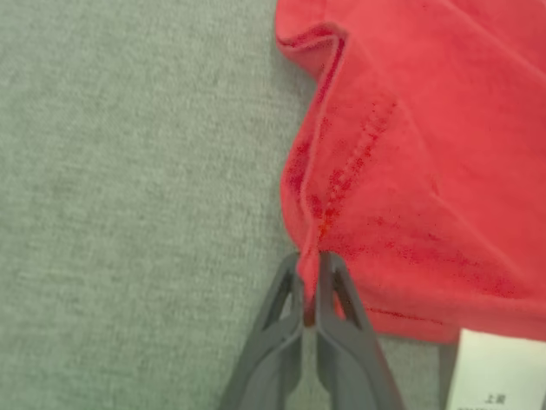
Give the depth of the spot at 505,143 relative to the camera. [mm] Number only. 155
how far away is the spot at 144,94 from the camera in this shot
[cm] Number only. 14.1
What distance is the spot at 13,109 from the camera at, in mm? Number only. 132
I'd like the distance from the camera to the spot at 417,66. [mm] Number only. 169
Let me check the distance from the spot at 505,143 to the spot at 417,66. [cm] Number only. 4.6
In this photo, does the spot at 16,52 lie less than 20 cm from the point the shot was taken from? Yes.
